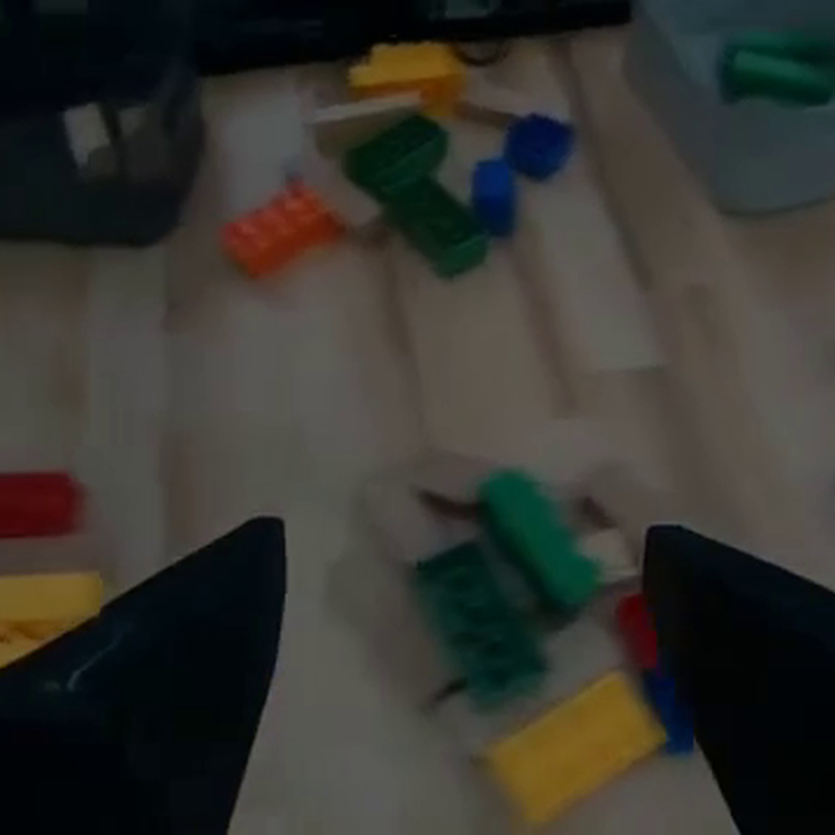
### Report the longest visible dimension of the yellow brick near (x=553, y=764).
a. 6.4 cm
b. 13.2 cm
a.

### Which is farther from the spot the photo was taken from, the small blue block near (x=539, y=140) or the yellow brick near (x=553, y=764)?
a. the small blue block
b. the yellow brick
a.

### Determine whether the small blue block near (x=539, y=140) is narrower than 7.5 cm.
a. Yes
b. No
a.

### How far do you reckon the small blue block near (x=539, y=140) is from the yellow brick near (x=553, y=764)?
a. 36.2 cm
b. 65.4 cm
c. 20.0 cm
a.

